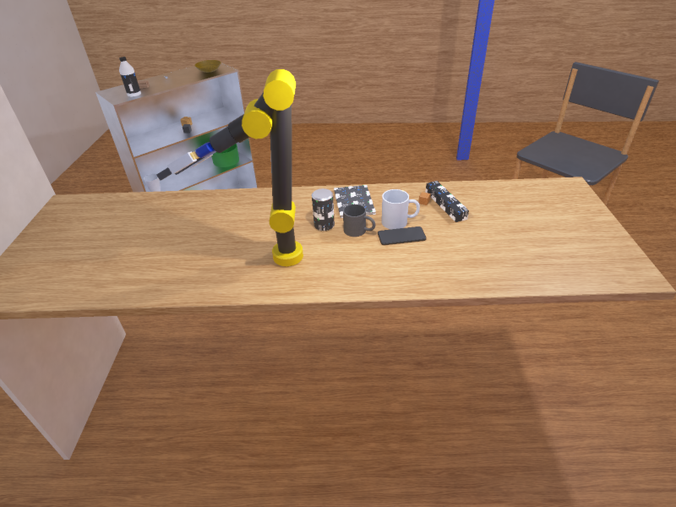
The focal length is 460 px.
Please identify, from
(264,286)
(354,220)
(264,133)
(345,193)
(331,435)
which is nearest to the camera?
(264,133)

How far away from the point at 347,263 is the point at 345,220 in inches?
5.90

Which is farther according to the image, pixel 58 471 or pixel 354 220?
pixel 58 471

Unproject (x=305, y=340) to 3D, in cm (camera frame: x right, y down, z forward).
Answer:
(-15.2, 40.7, 212.9)

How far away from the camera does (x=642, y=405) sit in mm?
1818

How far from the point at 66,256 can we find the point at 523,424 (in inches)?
67.91

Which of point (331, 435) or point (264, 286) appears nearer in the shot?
point (264, 286)

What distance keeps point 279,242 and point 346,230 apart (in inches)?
9.19

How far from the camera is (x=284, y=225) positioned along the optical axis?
1.24m

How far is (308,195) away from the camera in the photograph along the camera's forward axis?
1.62 meters

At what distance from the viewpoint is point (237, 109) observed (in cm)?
274.0

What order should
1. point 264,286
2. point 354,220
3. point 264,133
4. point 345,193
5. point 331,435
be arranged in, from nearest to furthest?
point 264,133 → point 264,286 → point 354,220 → point 345,193 → point 331,435

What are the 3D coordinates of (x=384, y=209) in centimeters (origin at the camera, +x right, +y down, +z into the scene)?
(14.3, -13.8, 142.3)

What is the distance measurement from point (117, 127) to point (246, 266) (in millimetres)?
1485

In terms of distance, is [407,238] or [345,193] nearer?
[407,238]

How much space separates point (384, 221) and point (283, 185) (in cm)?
40.7

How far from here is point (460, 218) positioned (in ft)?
4.79

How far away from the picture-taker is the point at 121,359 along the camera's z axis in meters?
2.08

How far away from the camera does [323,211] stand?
1401 millimetres

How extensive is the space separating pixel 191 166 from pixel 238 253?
308mm

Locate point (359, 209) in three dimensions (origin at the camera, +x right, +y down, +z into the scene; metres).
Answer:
(0.068, -0.137, 1.437)

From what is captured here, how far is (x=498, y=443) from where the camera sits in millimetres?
1719

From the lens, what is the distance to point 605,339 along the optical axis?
207.6cm
